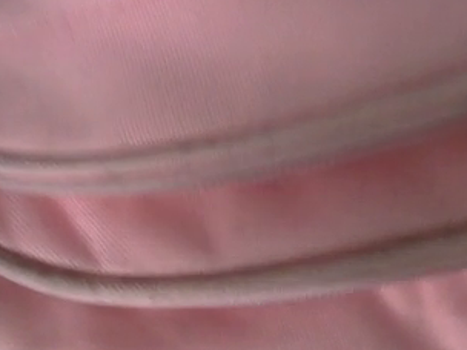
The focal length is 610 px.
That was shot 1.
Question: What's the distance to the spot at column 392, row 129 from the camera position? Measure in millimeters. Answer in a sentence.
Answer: It's about 109 mm away.

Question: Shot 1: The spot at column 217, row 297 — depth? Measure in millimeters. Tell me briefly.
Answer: About 124 mm.

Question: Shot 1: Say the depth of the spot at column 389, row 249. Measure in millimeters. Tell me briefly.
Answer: Approximately 116 mm.

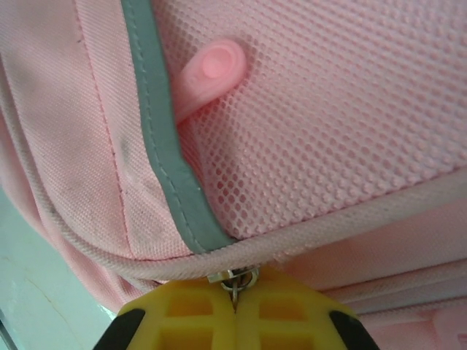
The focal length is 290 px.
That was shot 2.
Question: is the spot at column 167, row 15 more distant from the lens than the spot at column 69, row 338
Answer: No.

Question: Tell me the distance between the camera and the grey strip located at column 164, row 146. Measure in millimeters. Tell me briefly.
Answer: Looks like 72 mm.

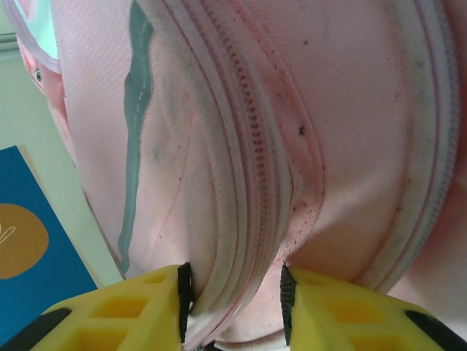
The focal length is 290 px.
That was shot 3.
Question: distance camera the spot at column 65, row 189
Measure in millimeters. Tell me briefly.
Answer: Around 697 mm.

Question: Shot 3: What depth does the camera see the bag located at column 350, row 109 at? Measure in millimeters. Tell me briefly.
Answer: 67 mm or so.

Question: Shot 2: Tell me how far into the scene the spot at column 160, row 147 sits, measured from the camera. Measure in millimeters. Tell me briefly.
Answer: About 73 mm from the camera.

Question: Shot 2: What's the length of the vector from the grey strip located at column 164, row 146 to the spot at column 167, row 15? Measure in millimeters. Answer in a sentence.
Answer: It's about 39 mm.

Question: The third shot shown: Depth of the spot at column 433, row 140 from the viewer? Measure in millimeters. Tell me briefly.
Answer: Approximately 61 mm.

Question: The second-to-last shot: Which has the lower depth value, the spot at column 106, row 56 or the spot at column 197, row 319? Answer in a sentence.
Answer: That's the spot at column 197, row 319.

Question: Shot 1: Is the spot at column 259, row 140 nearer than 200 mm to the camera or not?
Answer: Yes.

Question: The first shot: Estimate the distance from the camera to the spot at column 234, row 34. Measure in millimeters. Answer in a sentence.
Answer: The camera is 112 mm from the spot at column 234, row 34.

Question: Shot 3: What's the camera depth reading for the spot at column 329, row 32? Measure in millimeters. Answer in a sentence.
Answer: That's 62 mm.

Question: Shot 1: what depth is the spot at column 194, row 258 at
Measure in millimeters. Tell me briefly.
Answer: 126 mm.

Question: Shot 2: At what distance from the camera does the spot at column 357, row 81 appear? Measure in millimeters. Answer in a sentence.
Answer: Its depth is about 63 mm.

